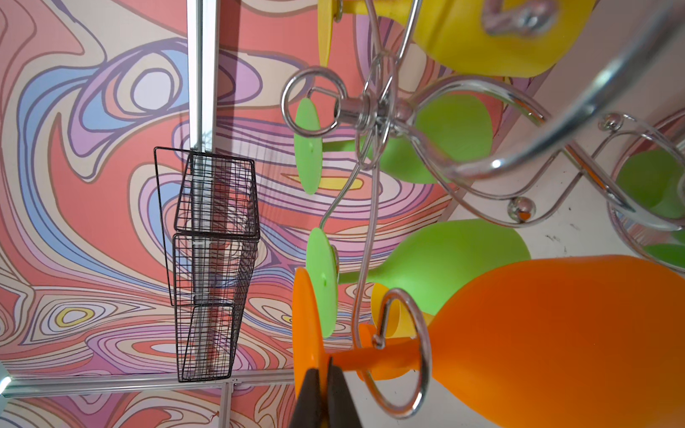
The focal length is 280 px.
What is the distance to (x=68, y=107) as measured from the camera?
1.168 ft

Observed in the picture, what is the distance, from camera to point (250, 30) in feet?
1.14

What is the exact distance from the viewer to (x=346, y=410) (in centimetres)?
7.1

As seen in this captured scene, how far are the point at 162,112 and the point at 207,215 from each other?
0.506 feet

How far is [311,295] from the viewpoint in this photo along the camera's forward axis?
108 mm

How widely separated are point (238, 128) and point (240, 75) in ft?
0.24

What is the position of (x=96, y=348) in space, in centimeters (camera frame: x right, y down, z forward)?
(-66.3, 34.0, 69.8)

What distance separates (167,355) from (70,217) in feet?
1.66

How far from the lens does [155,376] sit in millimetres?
820

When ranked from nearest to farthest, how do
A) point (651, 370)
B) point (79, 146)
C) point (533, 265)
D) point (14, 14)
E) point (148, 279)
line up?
point (651, 370) → point (533, 265) → point (14, 14) → point (79, 146) → point (148, 279)

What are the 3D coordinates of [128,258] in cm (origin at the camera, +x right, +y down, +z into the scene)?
(-43.8, 8.6, 54.0)

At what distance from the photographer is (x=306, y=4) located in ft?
1.13

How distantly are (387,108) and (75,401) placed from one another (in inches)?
43.87

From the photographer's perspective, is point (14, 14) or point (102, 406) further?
point (102, 406)

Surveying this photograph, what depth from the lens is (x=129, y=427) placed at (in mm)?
729

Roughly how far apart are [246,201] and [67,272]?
411mm

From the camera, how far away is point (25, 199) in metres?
0.42

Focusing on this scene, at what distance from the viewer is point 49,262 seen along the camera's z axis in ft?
1.67

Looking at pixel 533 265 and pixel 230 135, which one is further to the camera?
pixel 230 135

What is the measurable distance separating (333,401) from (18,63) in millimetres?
510

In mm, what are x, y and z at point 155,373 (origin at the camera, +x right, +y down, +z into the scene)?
(-587, 468, 826)

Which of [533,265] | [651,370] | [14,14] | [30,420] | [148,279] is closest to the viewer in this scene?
[651,370]

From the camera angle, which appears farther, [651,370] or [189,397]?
[189,397]
